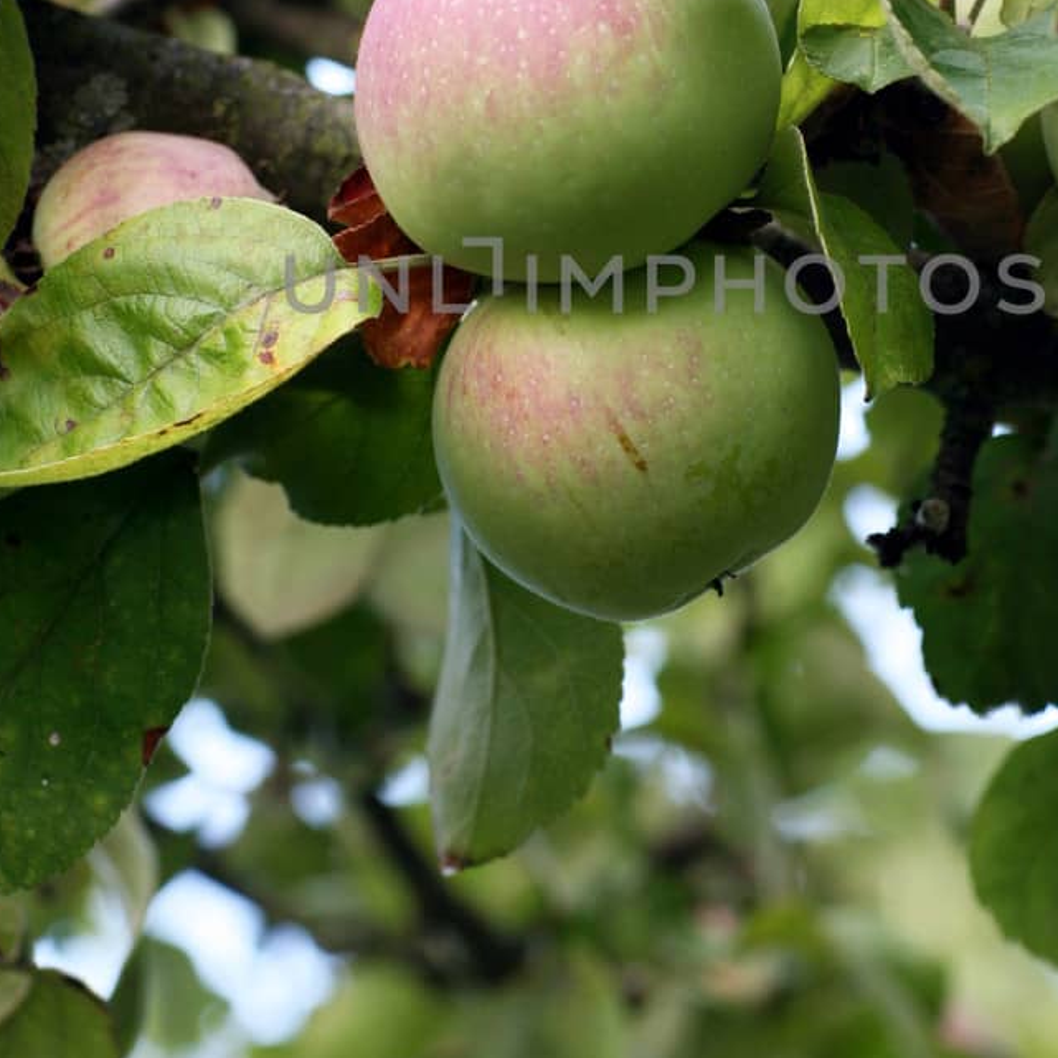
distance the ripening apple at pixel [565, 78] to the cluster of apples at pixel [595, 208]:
0.020 m.
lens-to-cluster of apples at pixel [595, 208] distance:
0.542 m.
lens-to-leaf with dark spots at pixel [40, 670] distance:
0.595 m.
